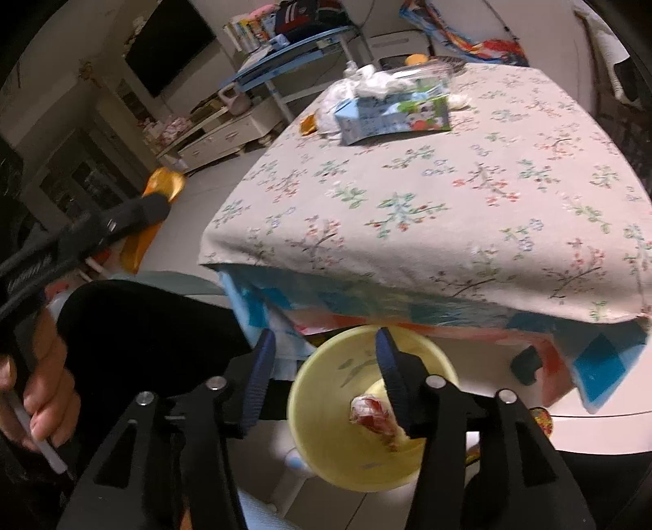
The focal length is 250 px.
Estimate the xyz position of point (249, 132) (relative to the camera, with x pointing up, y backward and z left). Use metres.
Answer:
(0.973, -1.478, 0.529)

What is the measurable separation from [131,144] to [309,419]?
428.3cm

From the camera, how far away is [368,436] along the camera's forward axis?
1.405 ft

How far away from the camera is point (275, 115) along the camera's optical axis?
1483 mm

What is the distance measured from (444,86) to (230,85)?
1.595 m

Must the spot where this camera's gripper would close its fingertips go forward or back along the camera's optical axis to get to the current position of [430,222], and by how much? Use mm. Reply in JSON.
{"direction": "forward", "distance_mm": 23}

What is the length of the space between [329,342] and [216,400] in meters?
0.268

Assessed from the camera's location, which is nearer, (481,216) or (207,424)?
(207,424)

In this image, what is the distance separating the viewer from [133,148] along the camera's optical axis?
2609mm

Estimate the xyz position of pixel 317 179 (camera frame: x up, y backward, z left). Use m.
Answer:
(0.095, -0.239, 0.009)

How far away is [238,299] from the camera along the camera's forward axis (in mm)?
328

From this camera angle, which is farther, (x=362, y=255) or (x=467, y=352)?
(x=467, y=352)

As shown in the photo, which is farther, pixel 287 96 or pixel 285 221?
pixel 287 96

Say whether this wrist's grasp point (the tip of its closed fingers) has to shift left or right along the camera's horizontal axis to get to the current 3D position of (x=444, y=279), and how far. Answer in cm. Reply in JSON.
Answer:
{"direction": "right", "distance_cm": 8.0}

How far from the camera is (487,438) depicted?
0.183 ft

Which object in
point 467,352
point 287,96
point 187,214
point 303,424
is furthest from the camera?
point 187,214

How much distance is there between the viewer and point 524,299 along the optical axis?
13.4 cm

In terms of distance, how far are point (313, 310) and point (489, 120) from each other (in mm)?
333

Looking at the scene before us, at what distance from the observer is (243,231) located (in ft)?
0.799

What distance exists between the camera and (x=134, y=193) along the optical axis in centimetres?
348.6

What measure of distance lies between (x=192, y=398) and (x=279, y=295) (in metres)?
0.270

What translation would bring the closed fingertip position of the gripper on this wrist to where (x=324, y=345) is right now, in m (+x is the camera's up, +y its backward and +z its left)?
(-0.061, -0.200, 0.003)

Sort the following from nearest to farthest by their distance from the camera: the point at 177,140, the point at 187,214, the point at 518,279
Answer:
the point at 518,279
the point at 187,214
the point at 177,140

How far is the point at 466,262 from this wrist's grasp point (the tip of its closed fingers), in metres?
0.099

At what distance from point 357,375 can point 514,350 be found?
0.344 m

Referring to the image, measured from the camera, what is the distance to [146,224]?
111 mm

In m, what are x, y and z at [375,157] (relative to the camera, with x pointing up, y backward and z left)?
(0.115, -0.227, -0.049)
